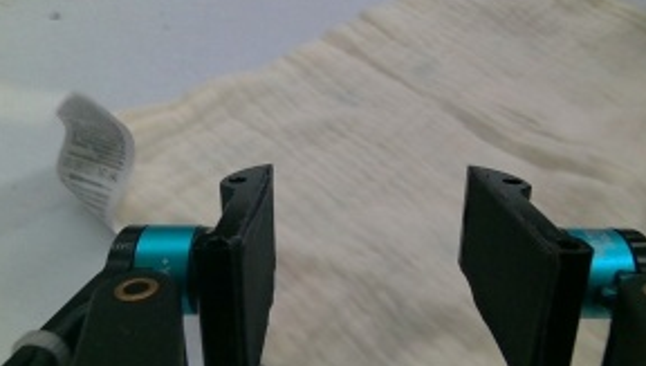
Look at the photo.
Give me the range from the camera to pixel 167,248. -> ~0.081m
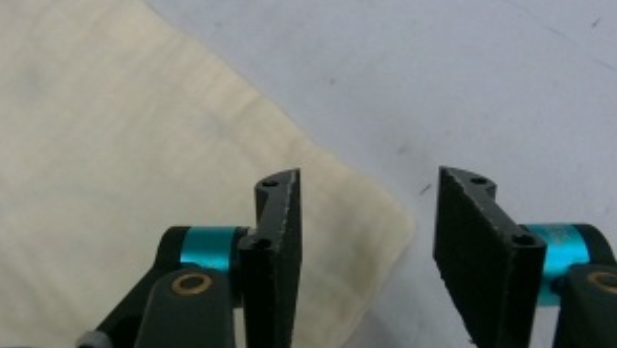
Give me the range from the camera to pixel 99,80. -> ~0.164m
